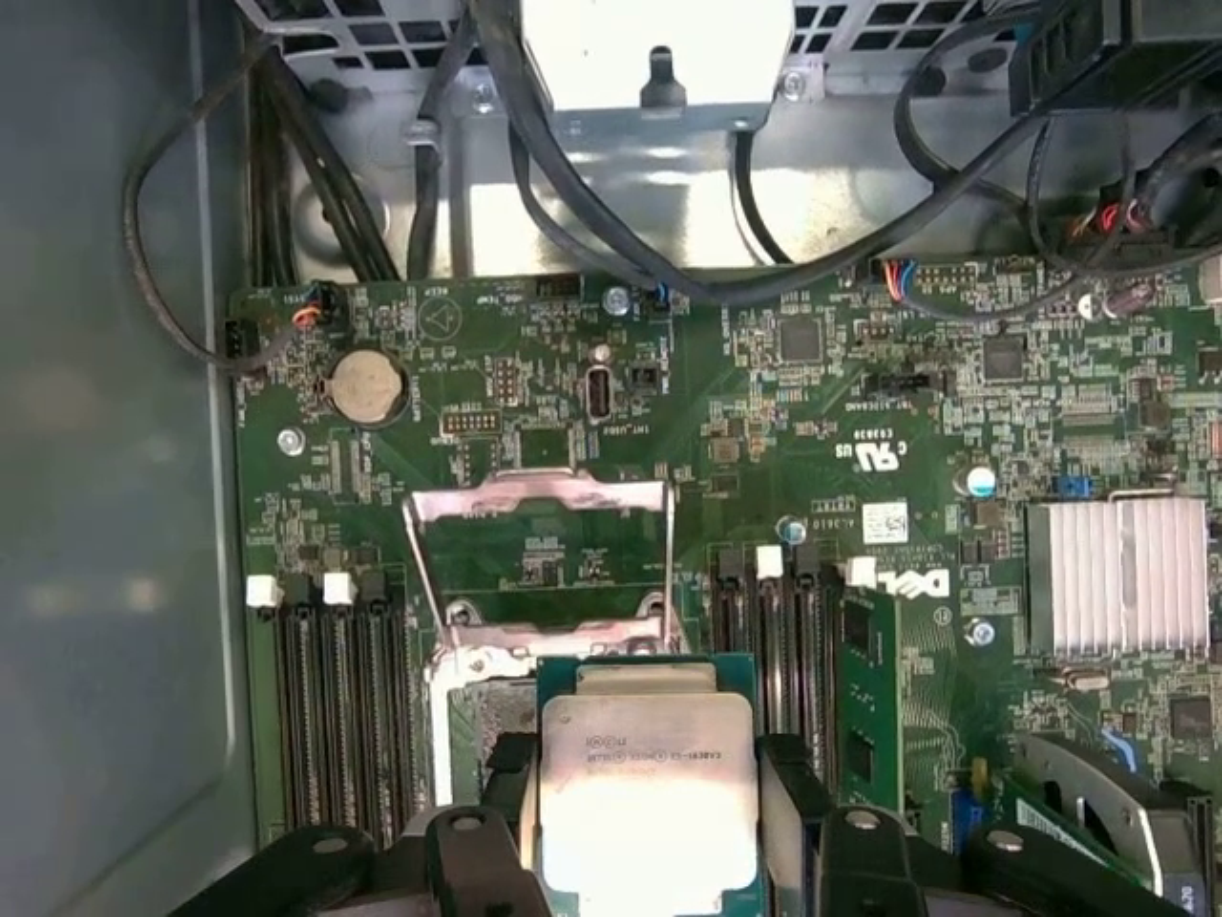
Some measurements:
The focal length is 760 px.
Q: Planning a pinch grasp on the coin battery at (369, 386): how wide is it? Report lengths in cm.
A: About 2.1 cm.
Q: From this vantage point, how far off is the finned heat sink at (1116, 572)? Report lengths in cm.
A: The camera is 20.8 cm from the finned heat sink at (1116, 572).
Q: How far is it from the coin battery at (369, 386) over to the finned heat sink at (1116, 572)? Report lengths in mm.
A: ~213 mm
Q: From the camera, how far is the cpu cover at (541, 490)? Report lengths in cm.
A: It's 21.6 cm away.
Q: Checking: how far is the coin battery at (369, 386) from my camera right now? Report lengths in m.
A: 0.210 m, roughly.
